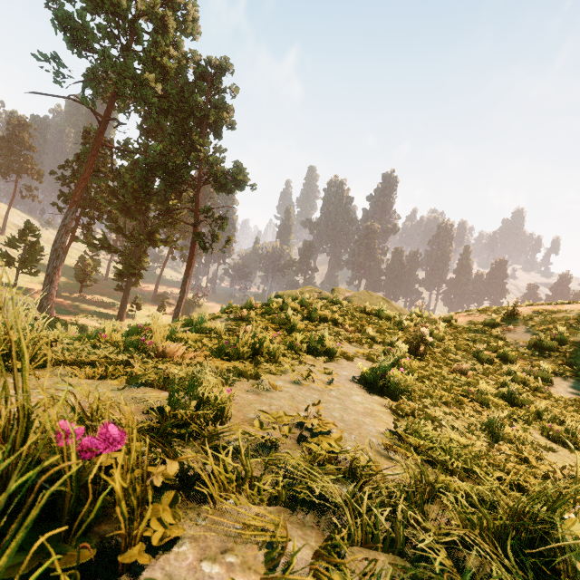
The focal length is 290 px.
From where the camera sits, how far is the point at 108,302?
49000 mm

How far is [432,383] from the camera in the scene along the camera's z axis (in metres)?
5.02

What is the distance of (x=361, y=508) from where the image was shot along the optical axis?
105 cm

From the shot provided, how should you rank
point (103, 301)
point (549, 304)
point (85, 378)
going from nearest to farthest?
point (85, 378) → point (549, 304) → point (103, 301)

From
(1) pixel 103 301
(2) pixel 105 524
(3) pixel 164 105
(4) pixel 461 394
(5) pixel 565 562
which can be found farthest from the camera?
(1) pixel 103 301

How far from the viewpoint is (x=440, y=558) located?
87 centimetres

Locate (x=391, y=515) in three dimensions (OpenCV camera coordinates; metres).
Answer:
(0.39, 0.86, 1.11)

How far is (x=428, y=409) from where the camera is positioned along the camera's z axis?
12.0 feet

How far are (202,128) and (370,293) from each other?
27451 millimetres

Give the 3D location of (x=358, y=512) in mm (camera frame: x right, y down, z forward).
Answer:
(247, 802, 1046)

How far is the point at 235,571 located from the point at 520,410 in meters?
6.00

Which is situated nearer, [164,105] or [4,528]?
[4,528]

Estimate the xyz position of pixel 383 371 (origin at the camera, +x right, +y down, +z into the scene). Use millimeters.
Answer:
(1322, 1143, 4086)

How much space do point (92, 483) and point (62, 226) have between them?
1392 inches

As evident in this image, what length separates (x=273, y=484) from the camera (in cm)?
104

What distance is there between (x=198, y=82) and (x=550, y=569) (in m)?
37.3

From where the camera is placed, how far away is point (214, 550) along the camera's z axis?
717 mm

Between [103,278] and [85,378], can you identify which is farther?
[103,278]

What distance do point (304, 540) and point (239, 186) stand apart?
32.2 m

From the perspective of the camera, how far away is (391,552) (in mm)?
917

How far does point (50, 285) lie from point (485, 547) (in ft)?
117

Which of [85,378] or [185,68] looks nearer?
[85,378]

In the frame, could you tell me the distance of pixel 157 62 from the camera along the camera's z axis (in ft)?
87.7
